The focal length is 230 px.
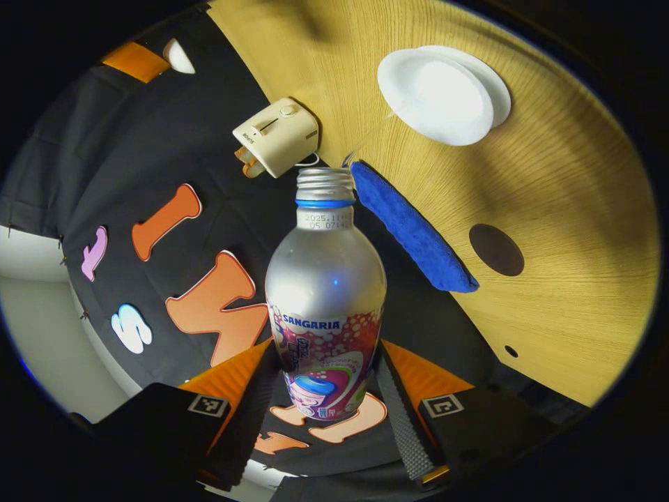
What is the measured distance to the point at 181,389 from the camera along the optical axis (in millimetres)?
64

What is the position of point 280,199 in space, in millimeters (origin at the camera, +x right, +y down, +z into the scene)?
(-154, -170, 611)

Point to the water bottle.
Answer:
(325,293)

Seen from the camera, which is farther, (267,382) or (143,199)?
(143,199)

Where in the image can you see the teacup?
[435, 98]

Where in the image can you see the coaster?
(495, 249)

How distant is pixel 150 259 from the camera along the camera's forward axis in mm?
557

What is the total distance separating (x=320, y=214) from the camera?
97mm

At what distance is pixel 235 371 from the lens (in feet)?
0.315

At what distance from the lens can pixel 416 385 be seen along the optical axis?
8.7 centimetres

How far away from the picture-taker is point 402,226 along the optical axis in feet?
1.553

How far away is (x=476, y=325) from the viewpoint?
52.0 cm

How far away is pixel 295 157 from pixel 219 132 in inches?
10.28

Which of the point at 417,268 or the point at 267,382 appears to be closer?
the point at 267,382

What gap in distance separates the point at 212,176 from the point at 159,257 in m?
0.352

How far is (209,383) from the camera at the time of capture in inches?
3.18

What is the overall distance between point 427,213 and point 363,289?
35.0cm

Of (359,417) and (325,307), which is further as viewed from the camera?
(359,417)

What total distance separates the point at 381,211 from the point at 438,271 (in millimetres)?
208

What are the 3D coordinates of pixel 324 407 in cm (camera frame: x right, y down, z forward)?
(-0.5, 11.8, 11.4)
